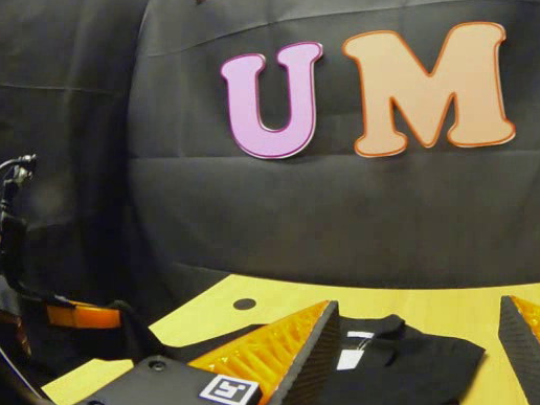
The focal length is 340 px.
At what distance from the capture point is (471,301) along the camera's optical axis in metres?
0.536

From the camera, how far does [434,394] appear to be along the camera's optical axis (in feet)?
1.073

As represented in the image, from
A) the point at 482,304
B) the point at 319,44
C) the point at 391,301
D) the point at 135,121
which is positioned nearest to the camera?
the point at 482,304

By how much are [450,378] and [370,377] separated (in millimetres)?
106

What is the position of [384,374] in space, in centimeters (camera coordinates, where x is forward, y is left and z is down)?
(39.6, -12.9, 26.7)

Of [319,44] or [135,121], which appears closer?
[319,44]

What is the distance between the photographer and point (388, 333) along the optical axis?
49.5 centimetres

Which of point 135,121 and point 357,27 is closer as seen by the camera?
point 357,27

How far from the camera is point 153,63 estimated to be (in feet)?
3.302

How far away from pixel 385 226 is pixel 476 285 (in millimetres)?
253

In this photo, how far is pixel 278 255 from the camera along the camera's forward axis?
0.857 m

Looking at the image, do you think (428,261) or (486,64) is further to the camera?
(428,261)

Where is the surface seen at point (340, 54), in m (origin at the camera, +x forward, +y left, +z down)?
(0.706, -0.138, -0.378)

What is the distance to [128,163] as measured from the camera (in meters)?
1.096

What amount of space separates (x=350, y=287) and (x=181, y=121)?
0.676 meters

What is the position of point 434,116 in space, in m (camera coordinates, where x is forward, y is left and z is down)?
(0.618, -0.326, -0.201)

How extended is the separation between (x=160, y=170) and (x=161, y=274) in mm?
382

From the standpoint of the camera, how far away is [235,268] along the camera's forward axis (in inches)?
36.73

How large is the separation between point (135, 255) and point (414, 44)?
3.574ft

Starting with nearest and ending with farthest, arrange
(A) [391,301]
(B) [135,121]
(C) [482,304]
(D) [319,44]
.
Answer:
(C) [482,304] < (A) [391,301] < (D) [319,44] < (B) [135,121]

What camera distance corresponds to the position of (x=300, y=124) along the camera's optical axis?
0.774 m

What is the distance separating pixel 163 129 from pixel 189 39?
30.6cm

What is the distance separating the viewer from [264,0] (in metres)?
0.788
